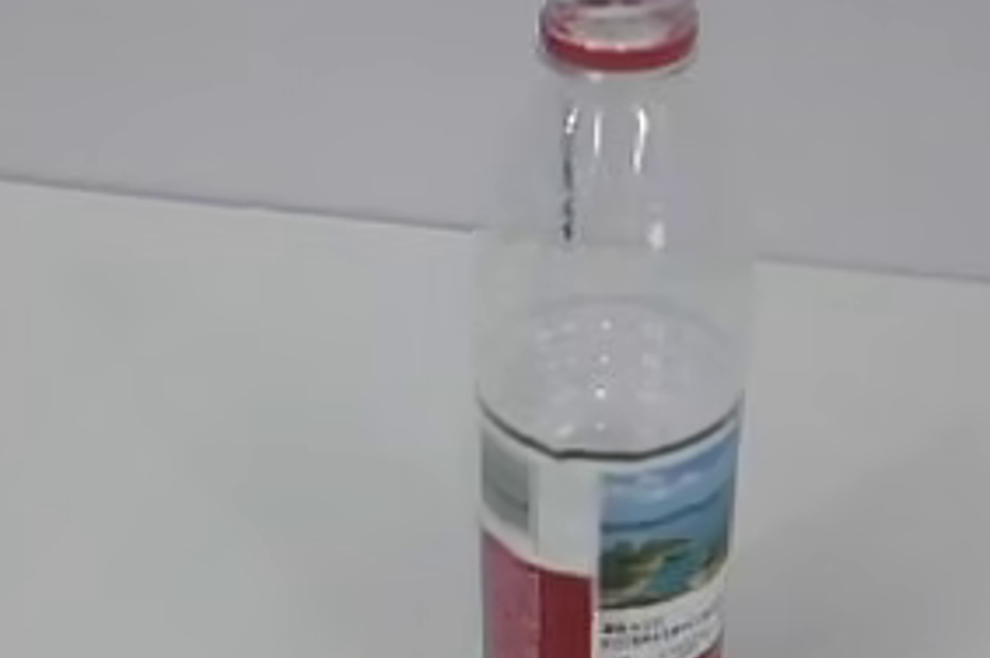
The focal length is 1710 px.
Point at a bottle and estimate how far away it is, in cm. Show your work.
Pixel: (617, 250)
Endpoints: (477, 378), (743, 378)
Apparent size = 743 - 477 = 266 px
Real size ≈ 5.8 cm
Distance = focal length · real size / apparent size = 1710 · 5.8 / 266 = 37.3 cm
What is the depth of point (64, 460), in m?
0.575
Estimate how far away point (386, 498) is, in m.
0.556
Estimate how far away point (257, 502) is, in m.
0.556
